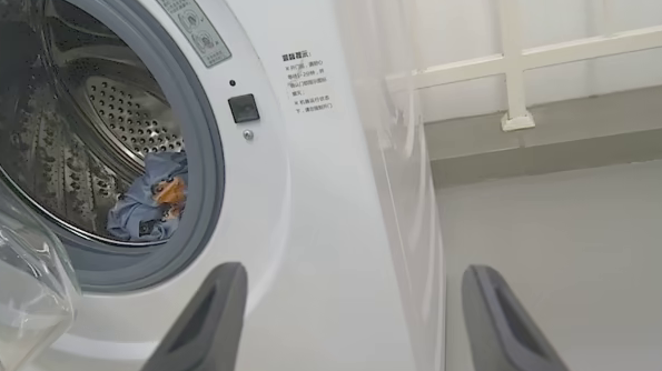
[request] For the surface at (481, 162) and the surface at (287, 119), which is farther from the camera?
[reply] the surface at (481, 162)
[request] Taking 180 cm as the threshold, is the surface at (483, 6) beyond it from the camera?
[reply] no
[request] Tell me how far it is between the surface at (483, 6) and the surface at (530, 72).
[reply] 18.3 cm
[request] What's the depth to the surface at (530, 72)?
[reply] 115.8 cm
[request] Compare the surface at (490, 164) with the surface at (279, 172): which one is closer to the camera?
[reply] the surface at (279, 172)
